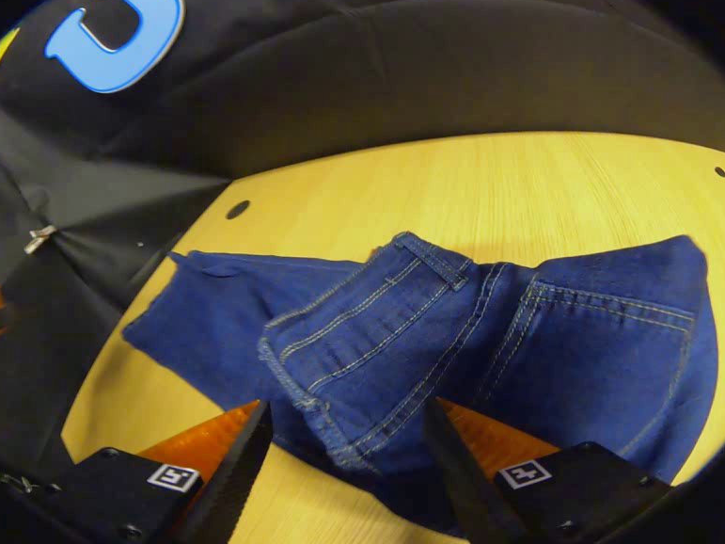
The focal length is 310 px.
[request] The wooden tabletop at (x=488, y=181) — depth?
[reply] 12.6 inches
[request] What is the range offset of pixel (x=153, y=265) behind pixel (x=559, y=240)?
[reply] 17.5 inches
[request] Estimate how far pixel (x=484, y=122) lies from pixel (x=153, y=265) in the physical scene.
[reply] 33.1 inches
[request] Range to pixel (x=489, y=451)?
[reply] 3.4 inches
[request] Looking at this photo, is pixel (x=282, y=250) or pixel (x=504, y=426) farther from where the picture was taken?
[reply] Pixel (x=282, y=250)
